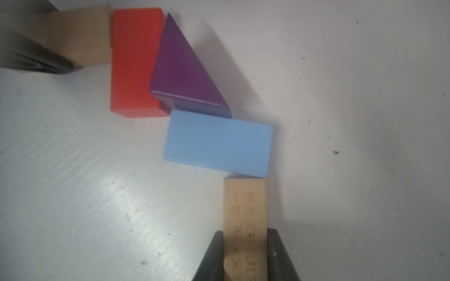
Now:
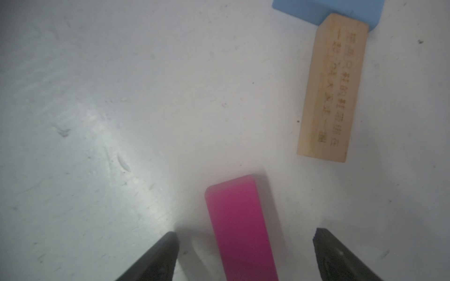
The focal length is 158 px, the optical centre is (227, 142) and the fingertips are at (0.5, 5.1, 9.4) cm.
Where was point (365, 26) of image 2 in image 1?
[261, 181]
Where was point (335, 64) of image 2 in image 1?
[236, 227]
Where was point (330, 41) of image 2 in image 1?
[227, 206]
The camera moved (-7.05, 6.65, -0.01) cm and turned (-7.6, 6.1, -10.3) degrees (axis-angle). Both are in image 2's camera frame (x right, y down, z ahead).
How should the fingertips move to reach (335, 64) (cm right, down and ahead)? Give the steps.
In image 1: (236, 227)
Lens distortion: small
With the camera's turn undone = (236, 227) rotated by (7.6, -6.1, 10.3) degrees = (206, 201)
Disparity in y = 201 - 64 = 137 px
Pixels from centre = 201 - 142 = 59 px
Depth = (focal length × move down - pixels from centre × move ahead) / disparity = (158 × 6.65 - 59 × (-0.01)) / 137 = (1050.7 - (-0.59)) / 137 = 1051.29 / 137 = 7.7 cm
Right of the camera ≈ 5.2 cm
Down from the camera ≈ -3.6 cm
From the fingertips = (right, down, depth) - fingertips = (5.2, -3.6, 7.7) - (0.5, 5.1, 9.4) = (4.7, -8.7, -1.7) cm
Is that point where the fingertips would close? no
